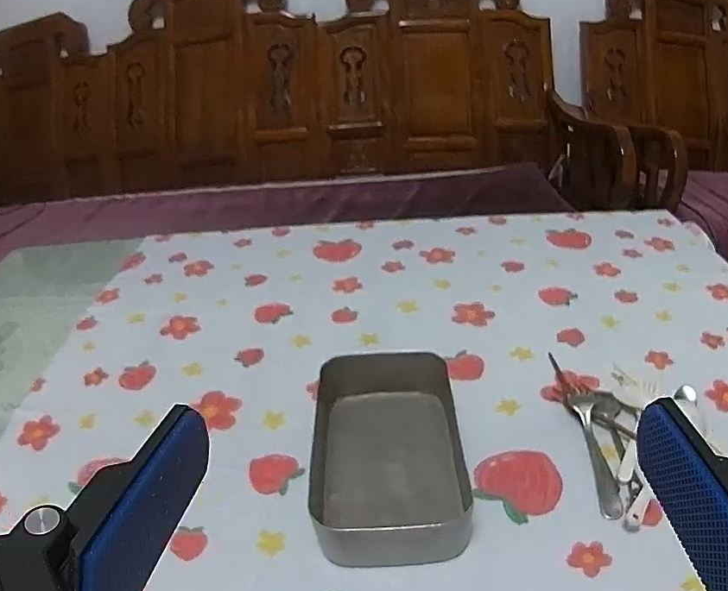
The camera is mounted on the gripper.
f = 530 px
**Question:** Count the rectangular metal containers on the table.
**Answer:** There is one rectangular metal container on the table.

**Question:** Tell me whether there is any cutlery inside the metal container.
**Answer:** No, the metal container is empty.

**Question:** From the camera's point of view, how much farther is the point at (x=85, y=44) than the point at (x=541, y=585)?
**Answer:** 112.6 cm.

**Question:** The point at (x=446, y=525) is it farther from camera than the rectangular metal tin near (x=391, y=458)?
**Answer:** Nope.

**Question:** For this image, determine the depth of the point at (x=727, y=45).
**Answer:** 130.5 cm.

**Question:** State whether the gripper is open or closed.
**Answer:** The gripper is open.

